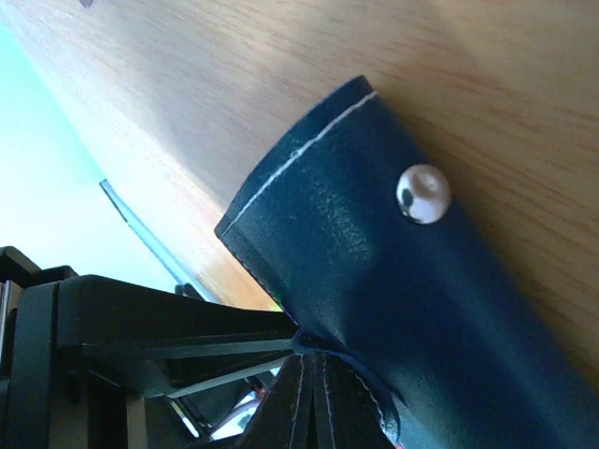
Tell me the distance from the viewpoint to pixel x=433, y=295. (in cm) 6.2 centimetres.
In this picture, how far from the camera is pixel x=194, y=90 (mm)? 114 millimetres.
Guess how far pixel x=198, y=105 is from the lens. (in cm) 11.8 centimetres.
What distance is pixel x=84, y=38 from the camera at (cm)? 17.0 centimetres.
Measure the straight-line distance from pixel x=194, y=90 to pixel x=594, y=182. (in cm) 9.7 centimetres.
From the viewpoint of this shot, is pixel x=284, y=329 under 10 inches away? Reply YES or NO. YES.
